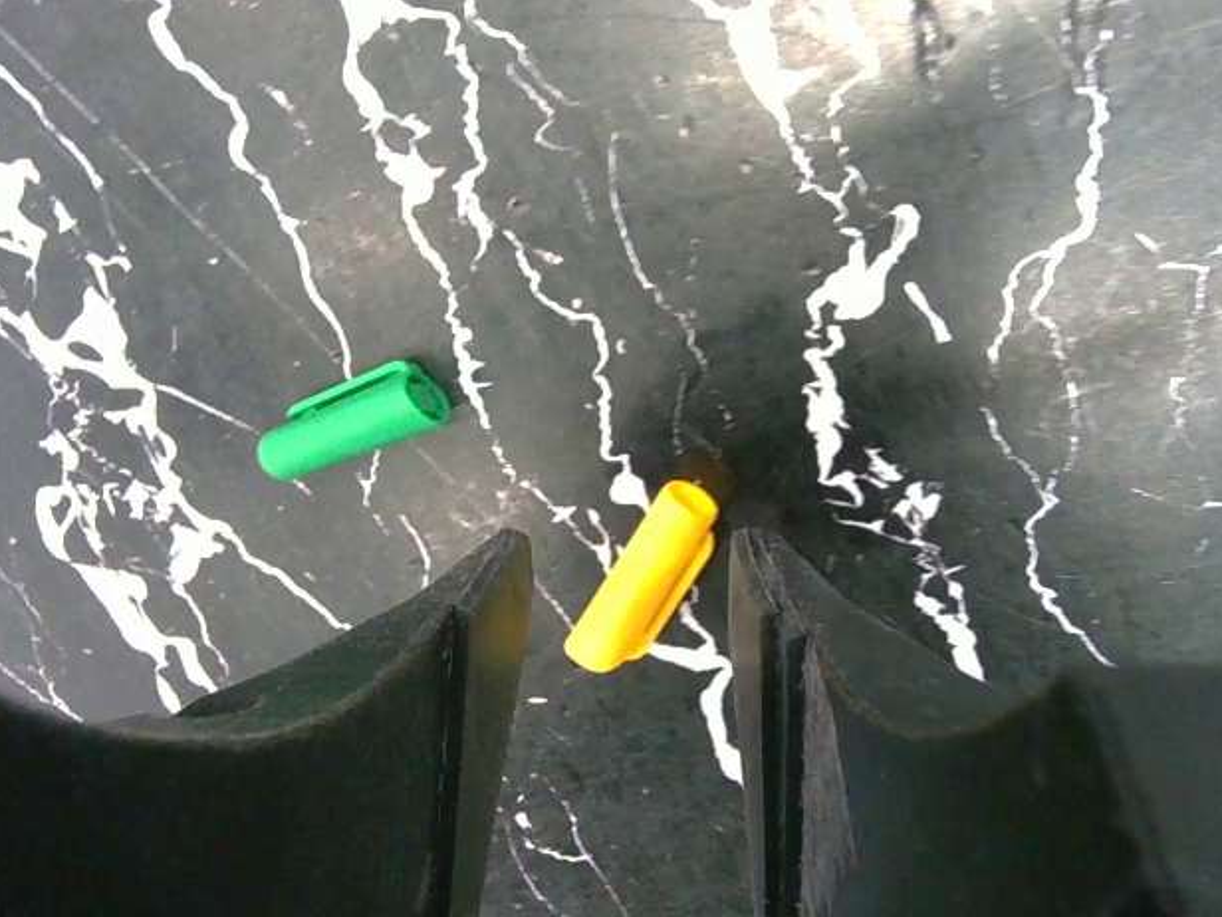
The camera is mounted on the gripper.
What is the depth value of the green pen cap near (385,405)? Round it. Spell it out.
Sixteen centimetres
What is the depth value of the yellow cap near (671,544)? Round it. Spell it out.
Fifteen centimetres
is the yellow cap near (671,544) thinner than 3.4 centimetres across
Yes
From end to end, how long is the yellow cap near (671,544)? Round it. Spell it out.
Four centimetres
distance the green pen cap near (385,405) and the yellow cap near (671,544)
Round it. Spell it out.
Six centimetres
